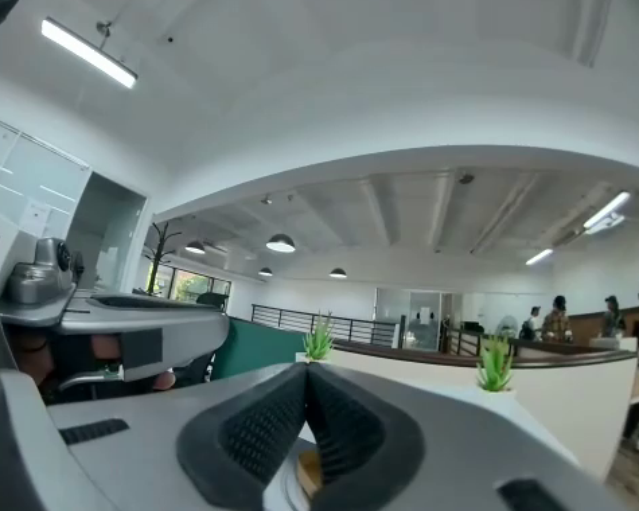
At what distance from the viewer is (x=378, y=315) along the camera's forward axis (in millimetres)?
5986

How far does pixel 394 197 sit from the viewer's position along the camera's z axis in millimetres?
3721

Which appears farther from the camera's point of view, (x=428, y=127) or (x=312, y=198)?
(x=312, y=198)

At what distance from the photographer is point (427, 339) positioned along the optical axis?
5.377 meters

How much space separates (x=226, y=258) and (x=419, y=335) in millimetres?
6237

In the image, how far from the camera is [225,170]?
6.278 feet

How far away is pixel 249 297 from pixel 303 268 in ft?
6.945

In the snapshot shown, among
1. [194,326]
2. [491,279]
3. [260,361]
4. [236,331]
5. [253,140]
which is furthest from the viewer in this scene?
[491,279]

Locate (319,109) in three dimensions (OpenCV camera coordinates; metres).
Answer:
(0.014, -1.323, 1.618)

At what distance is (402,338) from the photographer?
5.569m

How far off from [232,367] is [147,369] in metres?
1.263

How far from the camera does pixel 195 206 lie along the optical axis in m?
2.160

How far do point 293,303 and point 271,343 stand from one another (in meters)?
5.464

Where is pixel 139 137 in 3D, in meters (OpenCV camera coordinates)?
(-2.550, -1.745, 2.053)

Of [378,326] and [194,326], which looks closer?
[194,326]

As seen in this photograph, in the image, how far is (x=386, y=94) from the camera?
1371 millimetres

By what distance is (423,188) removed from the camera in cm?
335.7

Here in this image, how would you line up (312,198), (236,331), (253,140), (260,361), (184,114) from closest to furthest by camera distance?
(260,361), (236,331), (253,140), (184,114), (312,198)

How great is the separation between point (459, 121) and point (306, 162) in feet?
3.665

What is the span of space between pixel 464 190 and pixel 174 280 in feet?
23.843

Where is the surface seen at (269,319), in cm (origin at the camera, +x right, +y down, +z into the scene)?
(-164.9, 212.9, 637.3)

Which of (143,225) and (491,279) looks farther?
(491,279)

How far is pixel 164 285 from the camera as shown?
485.1 centimetres
